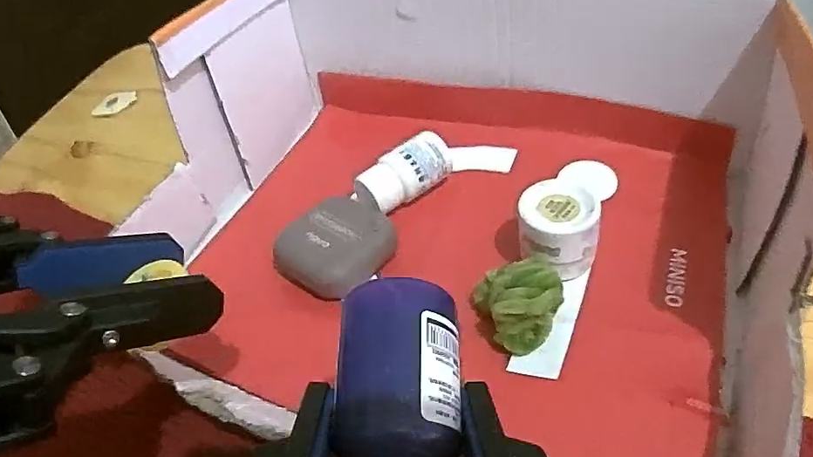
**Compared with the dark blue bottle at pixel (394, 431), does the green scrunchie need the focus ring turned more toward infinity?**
Yes

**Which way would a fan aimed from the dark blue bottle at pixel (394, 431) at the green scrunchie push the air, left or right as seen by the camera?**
Right

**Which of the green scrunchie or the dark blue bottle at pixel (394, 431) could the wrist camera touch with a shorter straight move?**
The dark blue bottle

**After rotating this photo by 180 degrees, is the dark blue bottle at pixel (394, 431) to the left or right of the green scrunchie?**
Right

